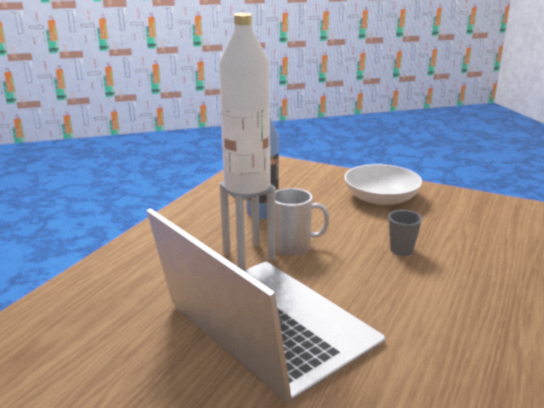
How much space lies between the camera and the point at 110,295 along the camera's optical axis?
1.043 m

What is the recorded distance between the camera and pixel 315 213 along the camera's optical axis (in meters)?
1.339

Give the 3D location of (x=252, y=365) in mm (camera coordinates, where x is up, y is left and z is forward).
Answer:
(-233, 28, 833)

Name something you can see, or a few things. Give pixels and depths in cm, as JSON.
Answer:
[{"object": "bottle", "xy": [245, 110], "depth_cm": 99.6}, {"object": "mug", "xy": [296, 221], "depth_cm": 113.3}, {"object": "cup", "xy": [402, 232], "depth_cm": 113.0}, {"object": "bowl", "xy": [382, 184], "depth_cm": 146.9}]

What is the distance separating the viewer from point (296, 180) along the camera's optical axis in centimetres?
151.9

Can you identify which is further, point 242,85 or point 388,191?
point 388,191

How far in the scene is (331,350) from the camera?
0.879 metres

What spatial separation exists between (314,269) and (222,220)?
20.6 cm

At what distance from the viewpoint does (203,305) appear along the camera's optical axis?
0.889 meters

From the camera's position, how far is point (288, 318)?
95.4 cm

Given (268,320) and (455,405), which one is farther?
(455,405)

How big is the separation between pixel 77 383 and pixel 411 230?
658 millimetres

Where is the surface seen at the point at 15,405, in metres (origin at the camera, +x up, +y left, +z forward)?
(-0.277, 0.352, 0.802)

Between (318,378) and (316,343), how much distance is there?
77 mm

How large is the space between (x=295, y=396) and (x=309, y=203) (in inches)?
17.14

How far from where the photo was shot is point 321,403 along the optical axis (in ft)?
2.618

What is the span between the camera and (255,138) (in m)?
1.021

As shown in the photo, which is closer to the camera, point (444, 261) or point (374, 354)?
point (374, 354)
